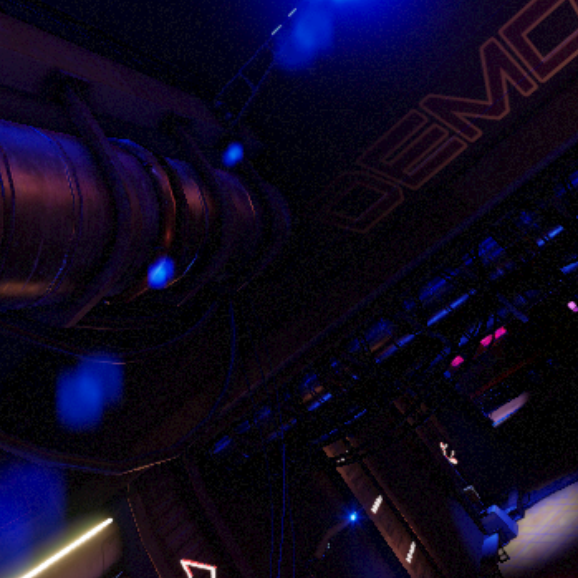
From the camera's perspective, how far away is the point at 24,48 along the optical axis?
4.21 meters

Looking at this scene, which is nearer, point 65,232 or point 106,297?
point 65,232

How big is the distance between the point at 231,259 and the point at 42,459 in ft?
11.4

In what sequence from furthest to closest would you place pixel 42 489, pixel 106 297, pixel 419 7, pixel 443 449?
1. pixel 443 449
2. pixel 42 489
3. pixel 419 7
4. pixel 106 297

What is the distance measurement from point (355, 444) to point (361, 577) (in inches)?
186

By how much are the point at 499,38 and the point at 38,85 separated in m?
6.44

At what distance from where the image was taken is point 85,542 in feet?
34.6

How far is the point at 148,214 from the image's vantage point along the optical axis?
5.18 m

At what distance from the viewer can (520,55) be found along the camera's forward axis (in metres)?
7.61

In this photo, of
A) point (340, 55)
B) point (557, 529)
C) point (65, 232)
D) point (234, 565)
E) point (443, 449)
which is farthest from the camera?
point (443, 449)

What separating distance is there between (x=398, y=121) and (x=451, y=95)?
820 mm

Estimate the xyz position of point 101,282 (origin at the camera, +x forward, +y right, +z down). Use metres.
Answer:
(4.71, -1.73, -0.07)

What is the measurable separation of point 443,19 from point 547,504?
22.5 meters

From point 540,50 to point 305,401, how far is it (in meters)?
8.96

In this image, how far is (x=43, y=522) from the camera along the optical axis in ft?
36.5

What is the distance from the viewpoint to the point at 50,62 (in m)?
4.47

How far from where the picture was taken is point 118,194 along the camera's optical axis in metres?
4.56

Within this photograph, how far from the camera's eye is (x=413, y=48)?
322 inches

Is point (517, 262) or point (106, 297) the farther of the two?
point (517, 262)

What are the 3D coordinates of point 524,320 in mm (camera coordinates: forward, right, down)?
(12891, 5000, 523)

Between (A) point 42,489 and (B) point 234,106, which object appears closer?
(B) point 234,106

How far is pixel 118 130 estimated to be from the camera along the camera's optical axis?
6.11m

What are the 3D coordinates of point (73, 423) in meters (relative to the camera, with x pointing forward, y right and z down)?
(11.34, -4.66, 2.81)
